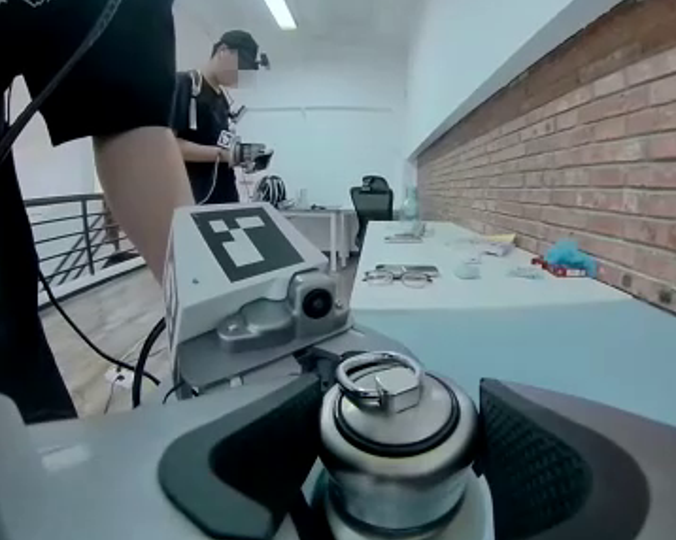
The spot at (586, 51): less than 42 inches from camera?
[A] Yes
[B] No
A
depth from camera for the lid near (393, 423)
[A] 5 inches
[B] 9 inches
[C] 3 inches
C
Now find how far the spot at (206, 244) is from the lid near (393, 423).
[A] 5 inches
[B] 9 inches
A
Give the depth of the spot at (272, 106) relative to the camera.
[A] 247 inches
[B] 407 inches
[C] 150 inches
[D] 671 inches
C
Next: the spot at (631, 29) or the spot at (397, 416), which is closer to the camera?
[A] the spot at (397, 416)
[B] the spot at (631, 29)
A
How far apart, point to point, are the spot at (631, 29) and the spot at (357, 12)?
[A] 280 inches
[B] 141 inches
B
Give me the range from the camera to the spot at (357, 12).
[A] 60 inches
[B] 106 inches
B
